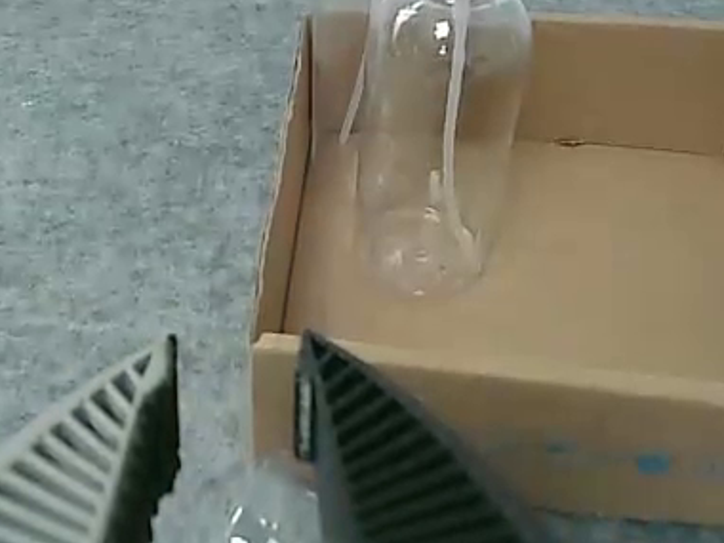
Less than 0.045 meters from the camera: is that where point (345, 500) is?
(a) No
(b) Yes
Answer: a
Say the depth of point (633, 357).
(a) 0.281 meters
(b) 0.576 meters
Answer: a
